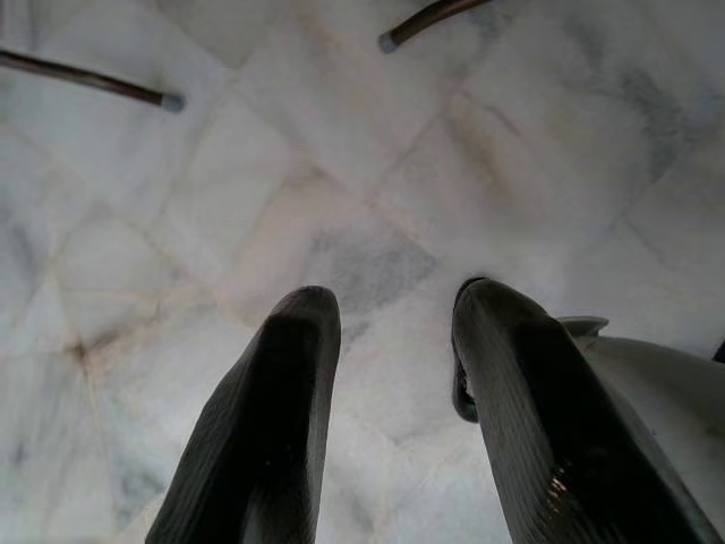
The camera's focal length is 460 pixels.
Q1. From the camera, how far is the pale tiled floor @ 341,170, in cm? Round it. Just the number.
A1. 70

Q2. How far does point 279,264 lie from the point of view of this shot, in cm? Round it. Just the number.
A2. 71

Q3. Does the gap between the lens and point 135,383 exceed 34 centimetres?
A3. yep

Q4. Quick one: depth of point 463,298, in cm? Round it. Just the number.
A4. 10

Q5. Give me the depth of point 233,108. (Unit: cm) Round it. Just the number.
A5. 72

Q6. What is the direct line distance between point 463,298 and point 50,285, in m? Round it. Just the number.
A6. 0.91

